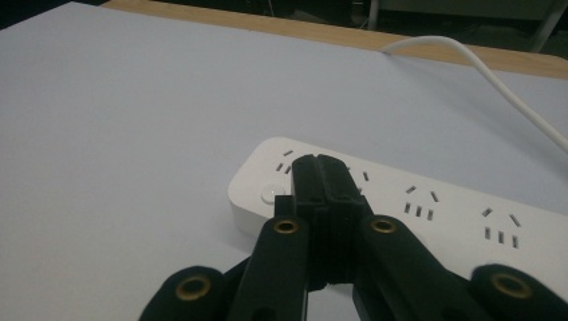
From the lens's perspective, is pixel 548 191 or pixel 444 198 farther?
pixel 548 191

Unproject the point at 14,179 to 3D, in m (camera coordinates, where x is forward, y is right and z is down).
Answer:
(0.246, -0.230, 0.017)

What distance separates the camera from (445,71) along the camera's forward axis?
1.070ft

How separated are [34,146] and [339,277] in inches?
12.72

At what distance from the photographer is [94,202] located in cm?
22.5

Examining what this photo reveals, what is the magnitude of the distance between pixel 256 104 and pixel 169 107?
0.093 meters

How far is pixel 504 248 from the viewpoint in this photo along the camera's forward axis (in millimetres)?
152

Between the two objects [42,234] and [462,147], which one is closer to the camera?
[42,234]

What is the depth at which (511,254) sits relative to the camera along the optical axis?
5.91 inches

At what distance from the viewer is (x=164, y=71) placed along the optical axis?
1.183ft

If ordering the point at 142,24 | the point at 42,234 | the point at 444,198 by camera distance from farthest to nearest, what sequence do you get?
the point at 142,24
the point at 42,234
the point at 444,198

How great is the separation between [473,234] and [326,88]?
20.5 centimetres

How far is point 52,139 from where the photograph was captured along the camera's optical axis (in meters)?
0.281

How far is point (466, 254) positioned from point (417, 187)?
0.152 feet

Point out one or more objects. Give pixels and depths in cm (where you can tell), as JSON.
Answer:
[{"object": "round button", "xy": [271, 194]}, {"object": "power strip", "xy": [434, 211], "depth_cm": 17.0}]

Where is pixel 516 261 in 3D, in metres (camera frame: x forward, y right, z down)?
(0.148, 0.119, 0.052)

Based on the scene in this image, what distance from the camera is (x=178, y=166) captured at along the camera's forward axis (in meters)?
0.248

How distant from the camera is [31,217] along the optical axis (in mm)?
219
